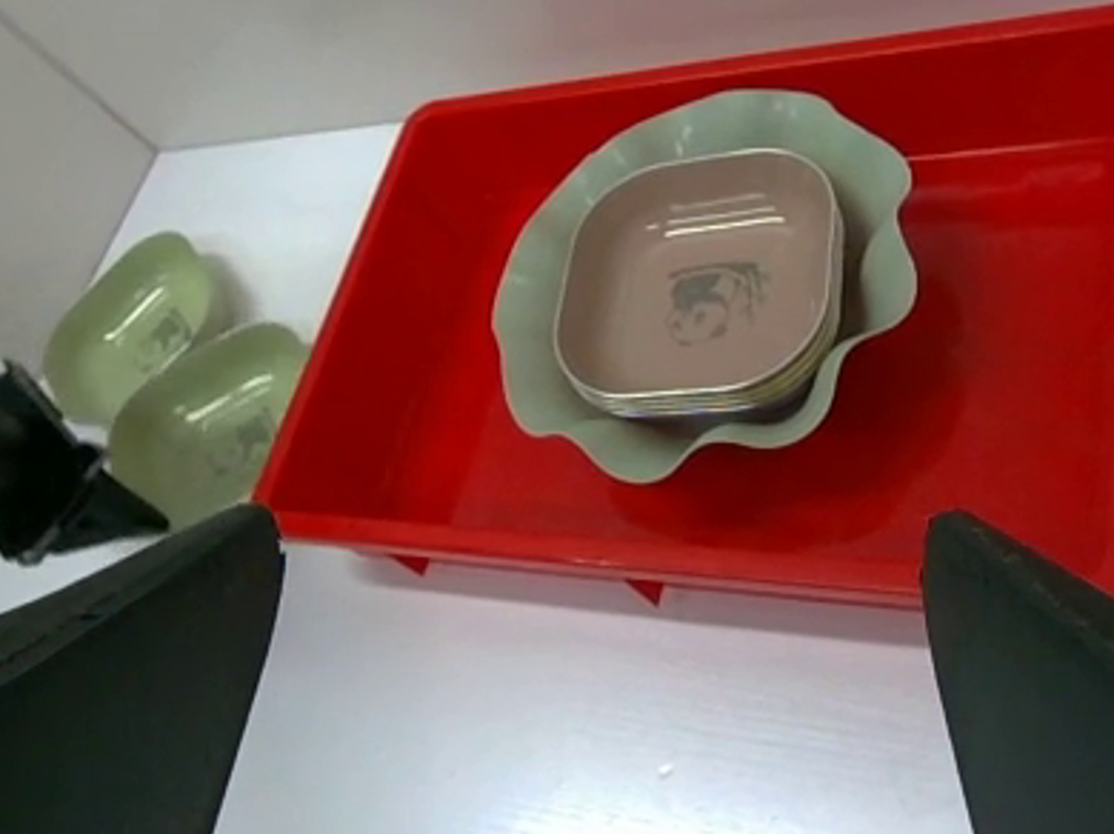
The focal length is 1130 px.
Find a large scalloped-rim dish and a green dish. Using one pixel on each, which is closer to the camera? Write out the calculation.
Large scalloped-rim dish: pixel (635, 452), depth: about 53.3 cm
Green dish: pixel (192, 438), depth: about 75.2 cm
Comparison: 53.3 < 75.2
Closer to the camera: large scalloped-rim dish
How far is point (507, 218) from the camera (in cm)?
72.5
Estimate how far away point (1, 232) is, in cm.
85.3
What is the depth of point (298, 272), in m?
0.802
